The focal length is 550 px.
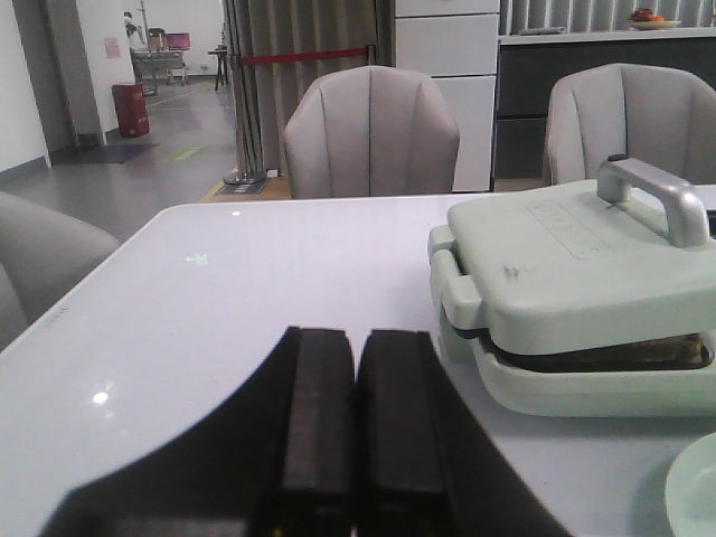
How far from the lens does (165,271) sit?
67.7 centimetres

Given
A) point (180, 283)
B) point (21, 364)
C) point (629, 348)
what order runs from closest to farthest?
point (629, 348)
point (21, 364)
point (180, 283)

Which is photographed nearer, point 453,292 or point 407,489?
point 407,489

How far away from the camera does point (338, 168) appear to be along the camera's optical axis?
5.379 ft

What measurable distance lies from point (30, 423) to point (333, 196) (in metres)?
1.290

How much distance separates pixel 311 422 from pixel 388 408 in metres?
0.012

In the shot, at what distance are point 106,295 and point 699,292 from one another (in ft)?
1.860

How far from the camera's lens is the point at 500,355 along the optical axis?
1.197 ft

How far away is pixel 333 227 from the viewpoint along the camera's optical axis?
0.801 m

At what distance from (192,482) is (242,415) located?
0.64 inches

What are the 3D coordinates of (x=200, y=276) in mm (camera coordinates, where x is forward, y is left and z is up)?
(656, 189, -40)

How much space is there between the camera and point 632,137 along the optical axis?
136.1 cm

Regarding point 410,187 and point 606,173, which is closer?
point 606,173

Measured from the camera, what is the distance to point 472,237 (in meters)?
0.461

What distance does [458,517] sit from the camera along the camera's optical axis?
0.066 meters

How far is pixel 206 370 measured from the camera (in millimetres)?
472

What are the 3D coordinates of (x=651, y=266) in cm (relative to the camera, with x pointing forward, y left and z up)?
(35.5, -18.8, -1.5)

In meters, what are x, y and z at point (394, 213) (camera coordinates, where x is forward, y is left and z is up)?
(0.856, -0.056, 0.048)

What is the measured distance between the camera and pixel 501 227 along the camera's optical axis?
46.5 cm

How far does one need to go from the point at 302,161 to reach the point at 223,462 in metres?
1.511

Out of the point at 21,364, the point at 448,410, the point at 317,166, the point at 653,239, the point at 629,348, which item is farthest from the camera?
the point at 317,166

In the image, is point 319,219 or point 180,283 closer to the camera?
point 180,283

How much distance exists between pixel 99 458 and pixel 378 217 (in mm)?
536
